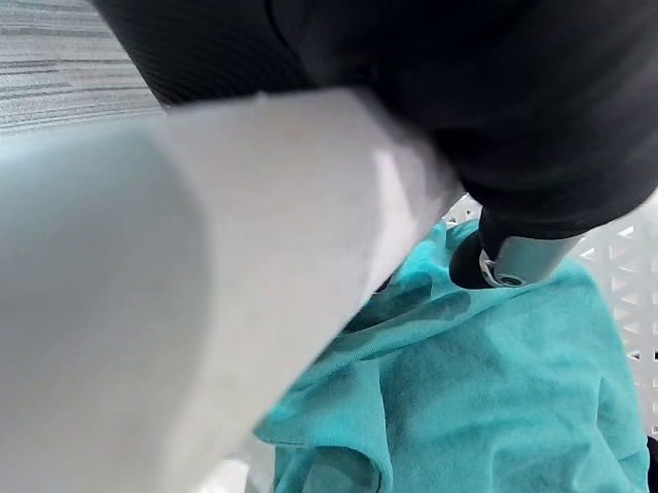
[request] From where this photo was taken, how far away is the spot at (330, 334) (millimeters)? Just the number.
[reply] 62
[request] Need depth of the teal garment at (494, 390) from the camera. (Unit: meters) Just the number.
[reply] 0.119
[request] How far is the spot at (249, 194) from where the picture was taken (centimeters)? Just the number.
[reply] 4.6
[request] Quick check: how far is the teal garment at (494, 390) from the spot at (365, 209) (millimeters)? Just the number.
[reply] 102
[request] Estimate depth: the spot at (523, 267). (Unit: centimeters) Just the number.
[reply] 10.3
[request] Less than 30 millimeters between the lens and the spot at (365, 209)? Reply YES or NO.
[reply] NO
